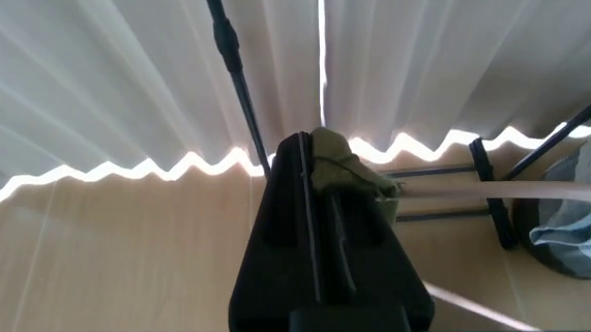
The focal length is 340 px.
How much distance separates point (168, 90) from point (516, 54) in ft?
2.921

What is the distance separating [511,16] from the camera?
0.697 metres

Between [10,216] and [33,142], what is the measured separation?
395 millimetres

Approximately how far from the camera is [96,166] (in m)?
1.319

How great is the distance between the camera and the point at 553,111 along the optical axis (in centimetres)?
109.2

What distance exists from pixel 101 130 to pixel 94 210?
0.384m

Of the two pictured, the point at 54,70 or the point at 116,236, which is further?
the point at 116,236

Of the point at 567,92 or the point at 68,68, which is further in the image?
the point at 567,92

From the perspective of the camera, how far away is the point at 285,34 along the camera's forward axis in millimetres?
749

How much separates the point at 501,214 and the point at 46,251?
63.36 inches

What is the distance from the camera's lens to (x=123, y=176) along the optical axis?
1.339 meters

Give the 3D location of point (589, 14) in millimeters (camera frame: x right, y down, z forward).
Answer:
(630, -324, 747)

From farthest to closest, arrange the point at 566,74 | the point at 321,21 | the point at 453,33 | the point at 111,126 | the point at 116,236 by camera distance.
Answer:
1. the point at 116,236
2. the point at 111,126
3. the point at 566,74
4. the point at 453,33
5. the point at 321,21

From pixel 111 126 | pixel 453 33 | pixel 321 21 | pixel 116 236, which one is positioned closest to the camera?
pixel 321 21

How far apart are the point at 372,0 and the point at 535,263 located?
3.131ft

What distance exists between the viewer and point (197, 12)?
67.7 cm

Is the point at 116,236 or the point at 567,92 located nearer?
the point at 567,92

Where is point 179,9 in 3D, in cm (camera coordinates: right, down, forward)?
(-23.7, -31.9, 68.1)

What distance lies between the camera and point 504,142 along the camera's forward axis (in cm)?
126.8

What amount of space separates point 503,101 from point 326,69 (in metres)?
0.594

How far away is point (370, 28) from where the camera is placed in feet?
2.542

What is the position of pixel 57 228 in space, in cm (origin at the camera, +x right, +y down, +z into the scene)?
(-90.8, 23.7, 127.4)

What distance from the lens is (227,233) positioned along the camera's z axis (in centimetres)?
121.4
